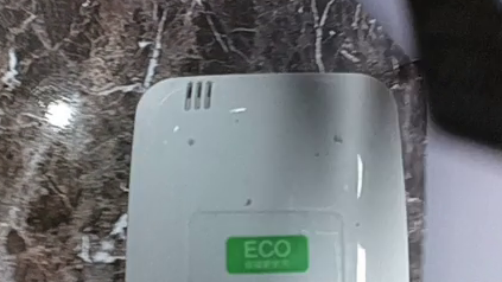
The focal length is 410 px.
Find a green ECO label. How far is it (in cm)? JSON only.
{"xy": [251, 255], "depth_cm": 7.0}
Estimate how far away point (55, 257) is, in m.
0.25
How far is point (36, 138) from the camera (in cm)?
24.8
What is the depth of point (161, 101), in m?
0.08
